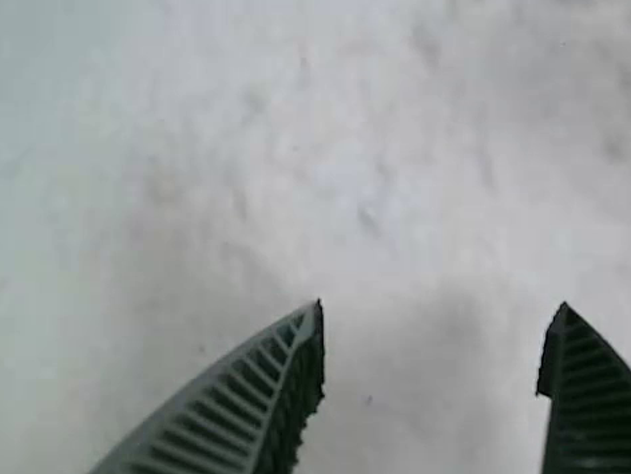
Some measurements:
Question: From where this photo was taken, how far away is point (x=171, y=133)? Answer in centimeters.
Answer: Roughly 17.8 centimeters from the viewpoint.

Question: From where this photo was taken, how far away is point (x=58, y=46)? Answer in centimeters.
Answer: Roughly 19.8 centimeters from the viewpoint.

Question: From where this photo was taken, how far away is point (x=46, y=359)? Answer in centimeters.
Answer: Roughly 17.9 centimeters from the viewpoint.

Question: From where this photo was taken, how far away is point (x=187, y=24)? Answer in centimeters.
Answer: Roughly 18.3 centimeters from the viewpoint.

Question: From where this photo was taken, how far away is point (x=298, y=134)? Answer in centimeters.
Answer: Roughly 16.5 centimeters from the viewpoint.

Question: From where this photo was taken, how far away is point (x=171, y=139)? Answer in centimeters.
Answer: Roughly 17.8 centimeters from the viewpoint.

